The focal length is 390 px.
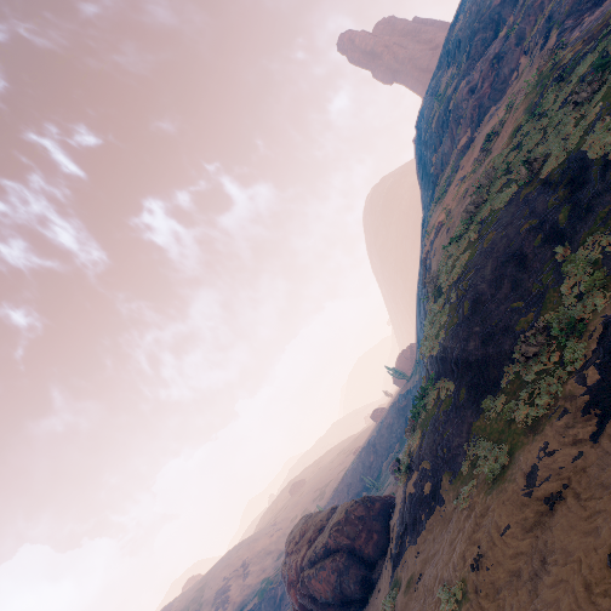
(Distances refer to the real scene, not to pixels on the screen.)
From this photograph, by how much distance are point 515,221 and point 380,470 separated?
174ft

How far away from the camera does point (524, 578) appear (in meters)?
7.79

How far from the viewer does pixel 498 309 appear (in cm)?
1435

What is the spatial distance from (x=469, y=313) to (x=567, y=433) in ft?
22.6

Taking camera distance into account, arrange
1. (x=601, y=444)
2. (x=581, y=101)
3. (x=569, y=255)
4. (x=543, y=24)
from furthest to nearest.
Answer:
1. (x=543, y=24)
2. (x=581, y=101)
3. (x=569, y=255)
4. (x=601, y=444)

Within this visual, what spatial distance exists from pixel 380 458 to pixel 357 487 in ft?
20.7

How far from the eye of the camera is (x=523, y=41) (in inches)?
1307

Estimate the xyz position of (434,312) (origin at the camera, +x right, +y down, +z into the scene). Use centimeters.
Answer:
(611, 39, 1911)

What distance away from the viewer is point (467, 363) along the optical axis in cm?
1484

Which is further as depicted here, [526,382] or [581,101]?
[581,101]

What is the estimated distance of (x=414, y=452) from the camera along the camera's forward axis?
1640 centimetres

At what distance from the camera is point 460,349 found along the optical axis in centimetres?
1537

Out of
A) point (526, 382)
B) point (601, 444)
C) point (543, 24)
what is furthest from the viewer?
point (543, 24)

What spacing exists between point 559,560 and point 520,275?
936 centimetres

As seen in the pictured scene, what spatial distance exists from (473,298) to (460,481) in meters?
6.78

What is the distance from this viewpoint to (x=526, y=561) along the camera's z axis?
8.06m

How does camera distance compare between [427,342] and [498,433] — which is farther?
[427,342]

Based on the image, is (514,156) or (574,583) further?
(514,156)

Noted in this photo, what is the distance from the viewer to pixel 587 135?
1405 centimetres

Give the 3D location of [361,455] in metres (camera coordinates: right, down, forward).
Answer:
(9.18, 25.01, 64.05)

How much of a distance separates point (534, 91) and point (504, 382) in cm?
1801

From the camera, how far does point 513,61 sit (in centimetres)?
3335

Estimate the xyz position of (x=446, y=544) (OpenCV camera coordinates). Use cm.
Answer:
(416, 714, 1153)
